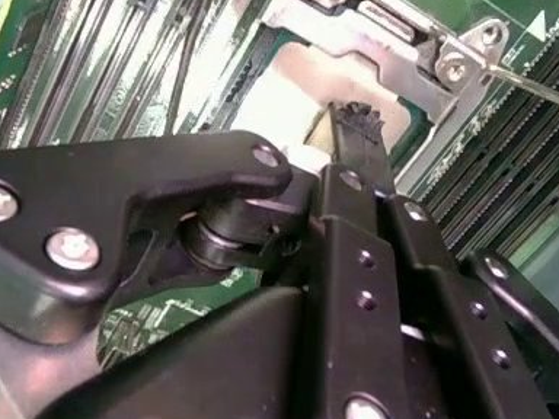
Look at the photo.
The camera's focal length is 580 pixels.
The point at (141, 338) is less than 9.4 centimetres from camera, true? No
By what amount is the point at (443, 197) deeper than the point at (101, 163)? 9.1 centimetres
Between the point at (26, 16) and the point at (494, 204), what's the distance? 14.2 centimetres
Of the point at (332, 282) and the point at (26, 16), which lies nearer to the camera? The point at (332, 282)
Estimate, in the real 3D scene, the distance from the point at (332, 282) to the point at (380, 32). 8.7 centimetres
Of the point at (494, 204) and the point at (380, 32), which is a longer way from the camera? The point at (494, 204)
